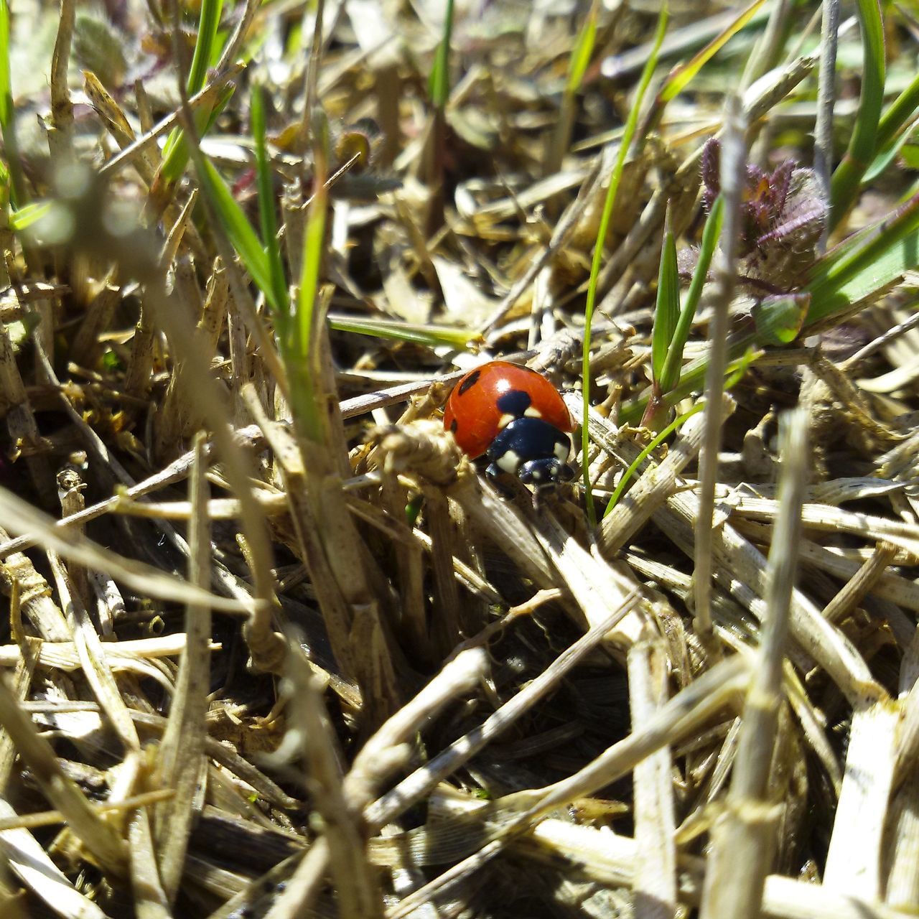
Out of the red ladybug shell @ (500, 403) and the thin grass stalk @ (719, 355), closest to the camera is the thin grass stalk.
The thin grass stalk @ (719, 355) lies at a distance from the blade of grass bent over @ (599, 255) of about 15 millimetres.
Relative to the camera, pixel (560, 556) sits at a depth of 63 millimetres.
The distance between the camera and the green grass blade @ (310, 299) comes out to 51 millimetres.
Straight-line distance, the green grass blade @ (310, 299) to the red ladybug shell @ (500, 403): 21 millimetres.
